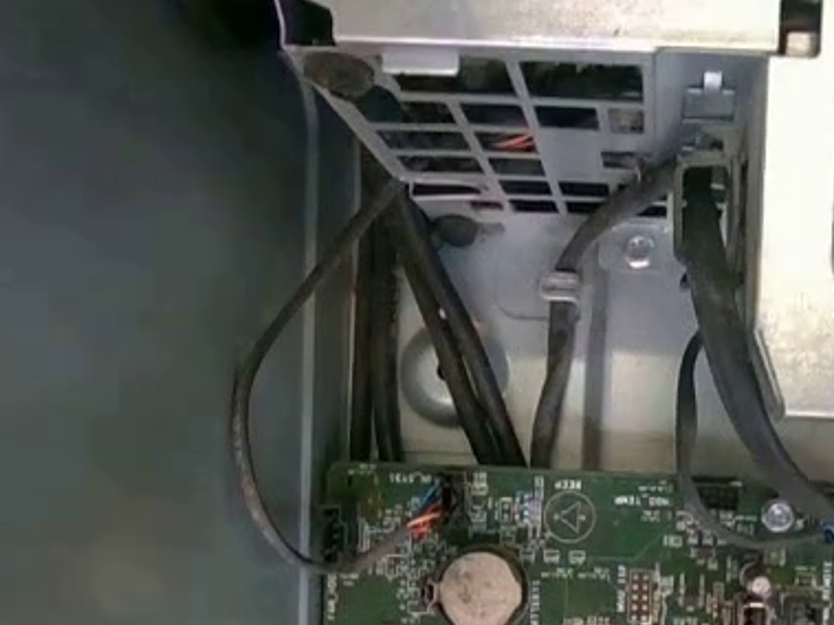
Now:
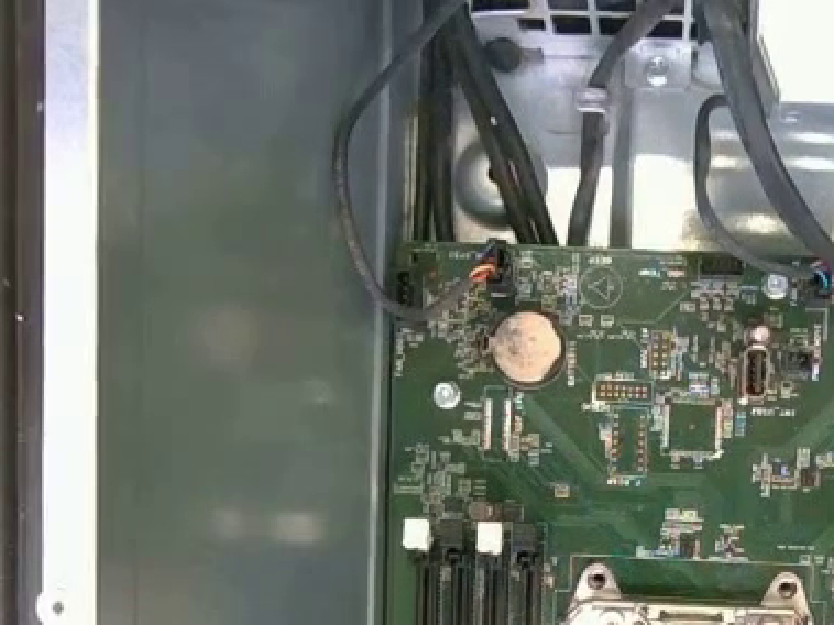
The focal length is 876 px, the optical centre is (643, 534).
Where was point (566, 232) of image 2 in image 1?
[530, 441]
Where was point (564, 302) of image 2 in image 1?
[526, 534]
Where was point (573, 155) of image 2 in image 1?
[539, 345]
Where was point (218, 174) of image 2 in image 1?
[34, 545]
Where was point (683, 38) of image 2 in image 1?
[668, 217]
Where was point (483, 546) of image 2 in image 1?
out of view
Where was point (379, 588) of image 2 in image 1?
out of view
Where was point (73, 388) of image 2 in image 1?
out of view
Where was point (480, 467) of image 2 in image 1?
out of view
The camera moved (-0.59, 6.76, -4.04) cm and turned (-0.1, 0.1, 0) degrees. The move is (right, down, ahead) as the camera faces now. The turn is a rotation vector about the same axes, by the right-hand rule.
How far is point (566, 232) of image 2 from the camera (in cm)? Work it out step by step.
Same point in image 1: (530, 441)
Lens distortion: small
Corrected for the turn = (530, 441) rotated by (0.1, -0.1, 0) degrees = (528, 439)
Disparity in y = 439 - 232 = 207 px
Pixels from centre = 439 - 534 = -95 px
Depth = (focal length · move down - pixels from centre · move ahead) / disparity = (876 · 6.76 - (-95) · (-4.04)) / 207 = (5921.76 - 383.8) / 207 = 5537.96 / 207 = 26.8 cm
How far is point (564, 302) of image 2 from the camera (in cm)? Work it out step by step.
Same point in image 1: (526, 534)
Lens distortion: small
Corrected for the turn = (526, 534) rotated by (0.1, -0.1, 0) degrees = (524, 532)
Disparity in y = 532 - 302 = 230 px
Pixels from centre = 532 - 534 = -2 px
Depth = (focal length · move down - pixels from centre · move ahead) / disparity = (876 · 6.76 - (-2) · (-4.04)) / 230 = (5921.76 - 8.08) / 230 = 5913.68 / 230 = 25.7 cm
